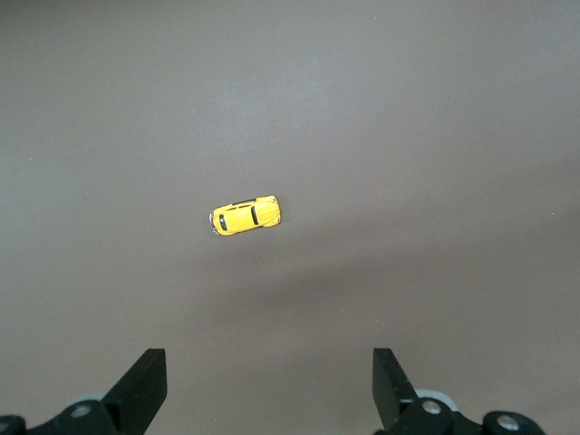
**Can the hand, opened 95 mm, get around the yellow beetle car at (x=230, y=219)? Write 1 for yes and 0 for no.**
1

